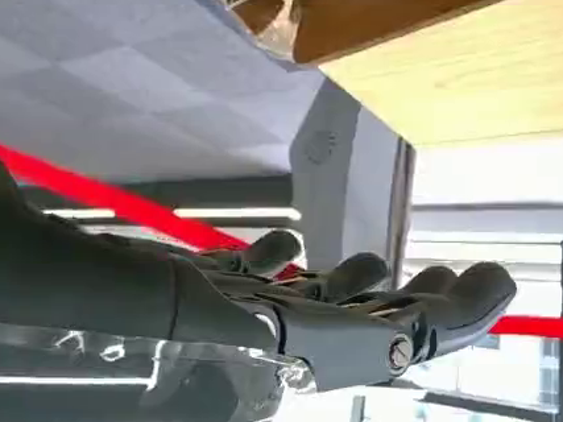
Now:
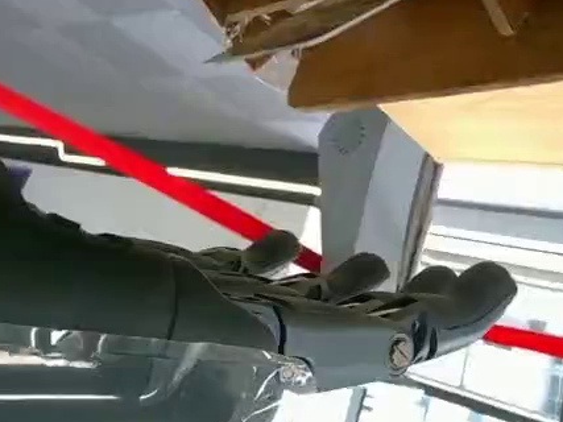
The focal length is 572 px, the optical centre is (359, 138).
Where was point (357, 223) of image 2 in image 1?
[340, 232]
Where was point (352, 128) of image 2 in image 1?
[322, 139]
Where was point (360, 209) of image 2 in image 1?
[340, 217]
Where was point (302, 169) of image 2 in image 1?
[274, 195]
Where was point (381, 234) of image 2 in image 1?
[364, 241]
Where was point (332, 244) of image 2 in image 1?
[317, 256]
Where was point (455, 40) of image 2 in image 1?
out of view
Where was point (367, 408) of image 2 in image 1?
out of view
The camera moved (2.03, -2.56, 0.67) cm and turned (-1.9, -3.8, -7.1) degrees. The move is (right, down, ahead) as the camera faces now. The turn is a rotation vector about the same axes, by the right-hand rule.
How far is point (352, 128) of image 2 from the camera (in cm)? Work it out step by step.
Match in image 1: (322, 139)
Lens distortion: small
With the camera's turn undone = (322, 139) rotated by (1.9, 3.8, 7.1) degrees = (361, 118)
Shift in y = 118 − 128 = -10 px
Pixels from centre = 118 − 138 = -20 px
Depth = (focal length × move down − pixels from centre × move ahead) / shift = (572 × (-2.56) − (-20) × 0.67) / (-10) = (-1464.32 − (-13.4)) / (-10) = -1450.92 / (-10) = 145.1 cm
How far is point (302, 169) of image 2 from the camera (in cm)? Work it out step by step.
Match in image 1: (274, 195)
Lens distortion: small
With the camera's turn undone = (274, 195) rotated by (1.9, 3.8, 7.1) degrees = (307, 167)
Shift in x = 307 − 302 = 5 px, too small to triangulate
Depth by eye ≈ 364.4 cm
